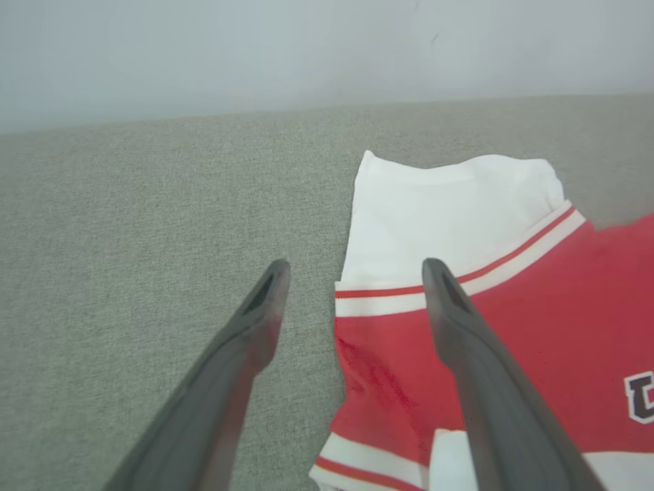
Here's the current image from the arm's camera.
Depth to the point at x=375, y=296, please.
Estimated at 173 millimeters.
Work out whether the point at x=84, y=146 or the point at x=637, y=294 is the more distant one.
The point at x=84, y=146, it's more distant.
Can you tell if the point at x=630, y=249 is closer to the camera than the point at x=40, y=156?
yes
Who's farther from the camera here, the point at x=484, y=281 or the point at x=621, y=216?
The point at x=621, y=216 sits farther back.
